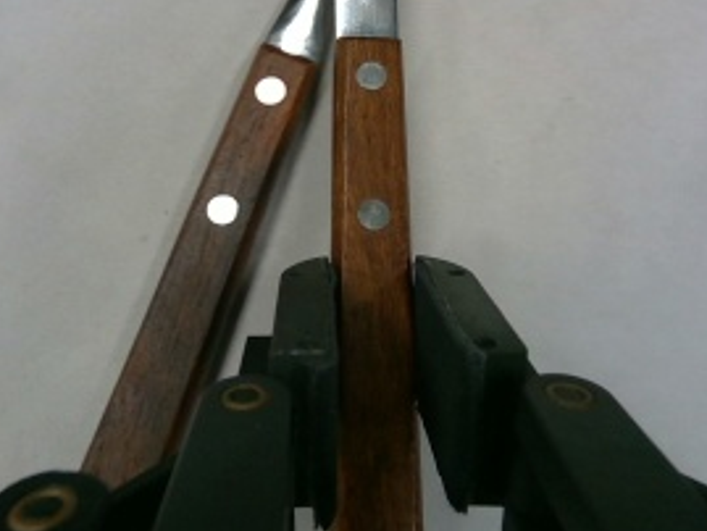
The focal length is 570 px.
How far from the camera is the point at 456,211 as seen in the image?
12.6 centimetres

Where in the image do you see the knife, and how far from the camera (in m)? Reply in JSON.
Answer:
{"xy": [374, 214], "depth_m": 0.094}

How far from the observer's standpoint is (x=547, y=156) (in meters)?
0.129

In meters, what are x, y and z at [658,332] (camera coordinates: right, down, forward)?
(0.065, 0.014, 0.125)

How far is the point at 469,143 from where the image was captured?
128mm

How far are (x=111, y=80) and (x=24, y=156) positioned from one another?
25 mm

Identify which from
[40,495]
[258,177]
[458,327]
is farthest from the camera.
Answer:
[258,177]

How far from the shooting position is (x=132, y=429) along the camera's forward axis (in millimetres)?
103

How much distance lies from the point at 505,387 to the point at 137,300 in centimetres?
8.0

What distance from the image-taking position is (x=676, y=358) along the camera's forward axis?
12.4cm

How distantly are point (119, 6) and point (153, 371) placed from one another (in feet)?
0.274

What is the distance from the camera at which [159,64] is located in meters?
0.126

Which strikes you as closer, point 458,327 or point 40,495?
point 40,495

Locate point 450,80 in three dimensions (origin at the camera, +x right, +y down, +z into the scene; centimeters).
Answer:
(2.2, -4.2, 13.0)

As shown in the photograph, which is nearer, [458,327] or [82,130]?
[458,327]

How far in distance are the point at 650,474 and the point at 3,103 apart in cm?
13.6

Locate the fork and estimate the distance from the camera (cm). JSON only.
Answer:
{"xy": [222, 237], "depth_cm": 11.1}

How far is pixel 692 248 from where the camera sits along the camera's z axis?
0.128m

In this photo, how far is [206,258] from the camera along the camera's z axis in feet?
0.361
